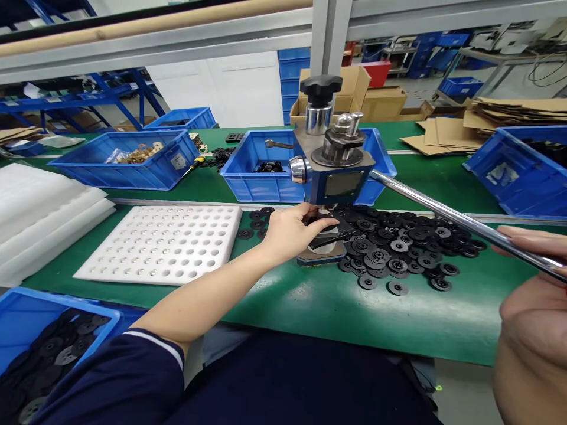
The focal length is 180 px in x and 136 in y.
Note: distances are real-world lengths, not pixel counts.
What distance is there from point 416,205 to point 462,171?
366 mm

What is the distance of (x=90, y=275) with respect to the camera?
47.9cm

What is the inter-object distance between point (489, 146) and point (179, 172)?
3.959 ft

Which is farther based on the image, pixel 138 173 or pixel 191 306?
pixel 138 173

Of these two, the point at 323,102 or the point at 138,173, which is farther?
the point at 138,173

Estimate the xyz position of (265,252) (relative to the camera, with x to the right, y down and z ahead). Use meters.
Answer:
(-0.027, 0.075, 0.260)

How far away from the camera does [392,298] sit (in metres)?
0.412

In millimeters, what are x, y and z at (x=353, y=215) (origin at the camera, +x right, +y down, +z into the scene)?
(202, 14, 548)

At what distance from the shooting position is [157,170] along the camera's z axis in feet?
2.332

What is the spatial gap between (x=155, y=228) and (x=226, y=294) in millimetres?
469

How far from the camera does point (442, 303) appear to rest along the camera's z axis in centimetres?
40.5

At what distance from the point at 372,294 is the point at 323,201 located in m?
0.346

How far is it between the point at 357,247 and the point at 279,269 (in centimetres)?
21.3

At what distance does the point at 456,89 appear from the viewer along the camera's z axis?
11.765 feet

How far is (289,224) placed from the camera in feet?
0.872

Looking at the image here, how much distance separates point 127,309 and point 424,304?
2.231 ft

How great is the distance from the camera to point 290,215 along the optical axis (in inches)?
10.57

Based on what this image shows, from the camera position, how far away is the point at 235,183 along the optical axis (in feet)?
1.936

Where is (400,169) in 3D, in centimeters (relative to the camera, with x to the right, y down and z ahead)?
(47.8, -23.5, 78.4)

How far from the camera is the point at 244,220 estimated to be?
0.609 metres
